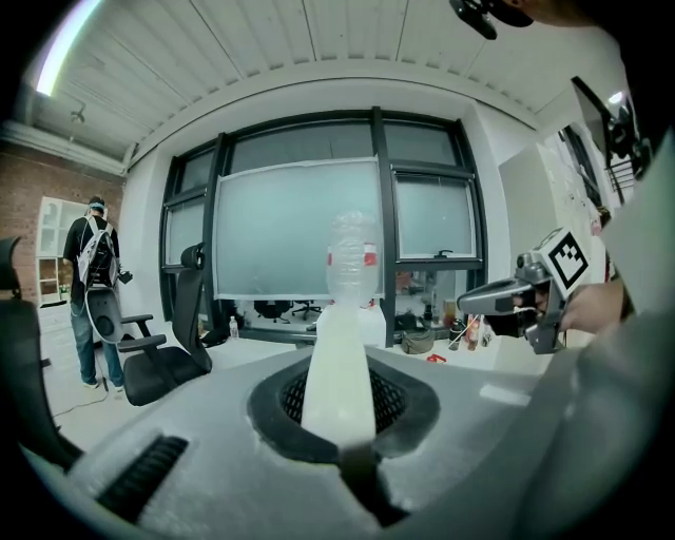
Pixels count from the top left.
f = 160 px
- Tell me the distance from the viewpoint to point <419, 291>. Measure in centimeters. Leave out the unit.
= 131.7
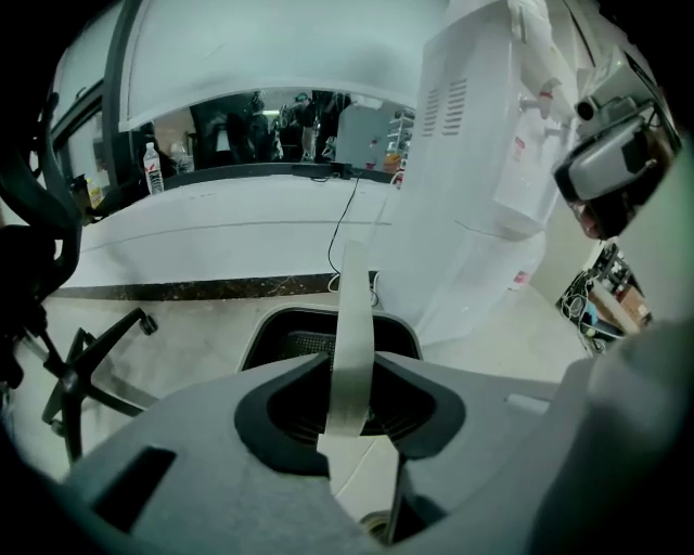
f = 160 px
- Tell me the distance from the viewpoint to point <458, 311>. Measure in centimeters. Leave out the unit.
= 37.7
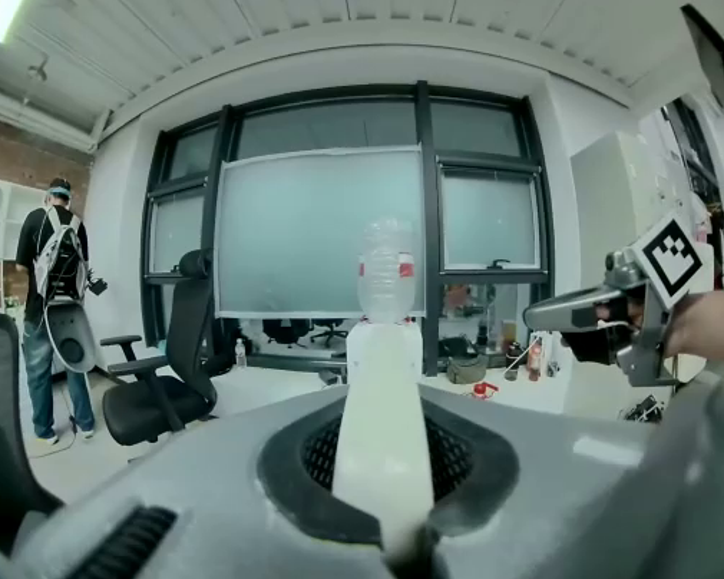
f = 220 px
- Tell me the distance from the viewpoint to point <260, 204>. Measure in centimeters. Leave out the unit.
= 153.8
